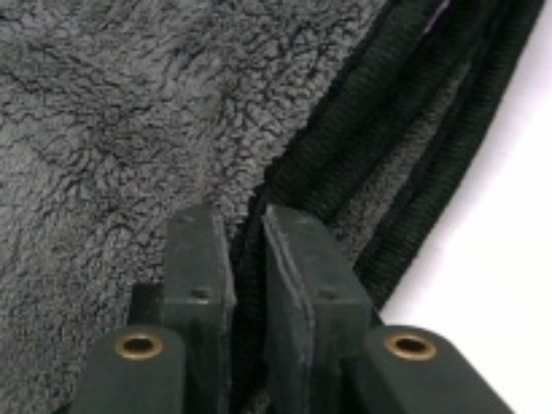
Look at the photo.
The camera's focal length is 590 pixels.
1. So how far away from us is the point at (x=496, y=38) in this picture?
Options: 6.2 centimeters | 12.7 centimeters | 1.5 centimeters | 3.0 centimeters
12.7 centimeters
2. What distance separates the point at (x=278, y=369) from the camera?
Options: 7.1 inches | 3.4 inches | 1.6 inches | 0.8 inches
3.4 inches
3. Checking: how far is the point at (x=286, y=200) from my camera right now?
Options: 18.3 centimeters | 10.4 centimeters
10.4 centimeters
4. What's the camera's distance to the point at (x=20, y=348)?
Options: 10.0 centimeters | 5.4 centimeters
10.0 centimeters
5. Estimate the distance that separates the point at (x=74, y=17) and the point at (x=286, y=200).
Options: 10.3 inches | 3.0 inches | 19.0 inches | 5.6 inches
3.0 inches
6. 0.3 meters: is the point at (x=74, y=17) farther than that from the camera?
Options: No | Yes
No
